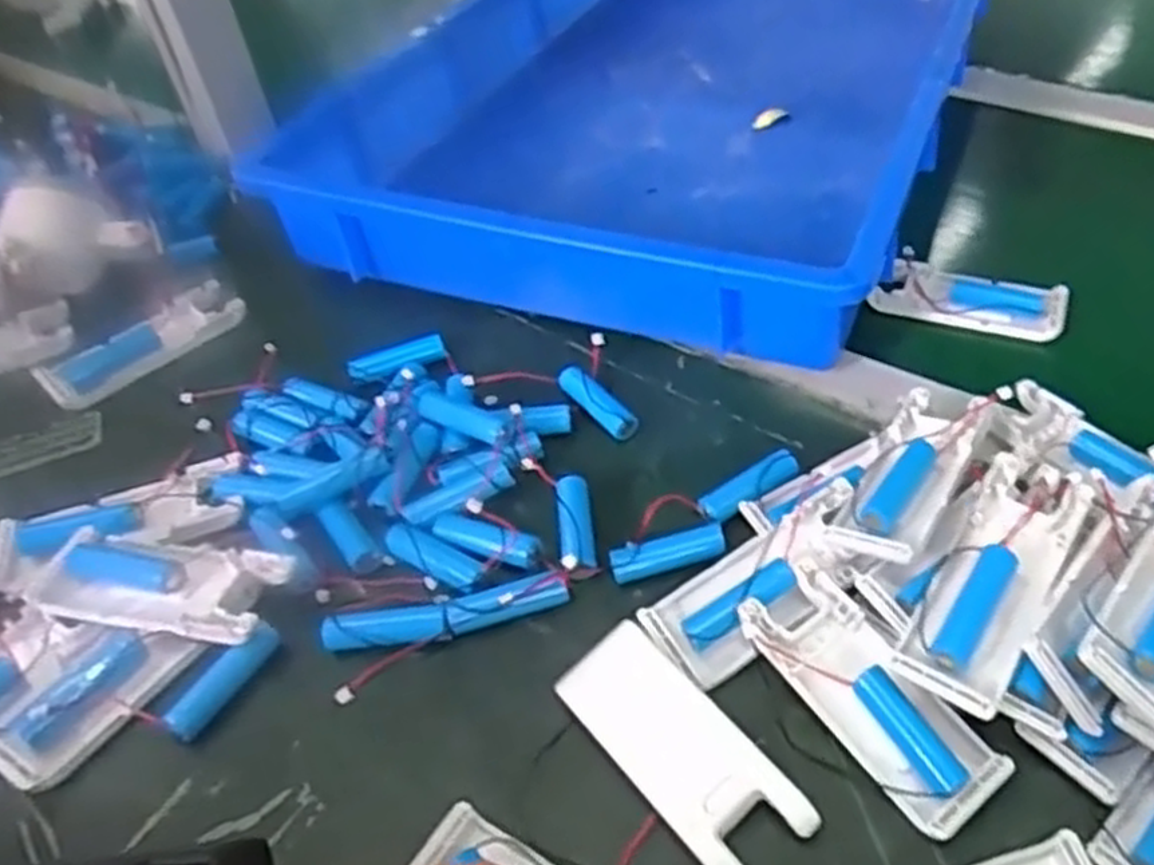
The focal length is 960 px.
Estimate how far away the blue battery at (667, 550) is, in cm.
41.8
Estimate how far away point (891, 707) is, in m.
0.35
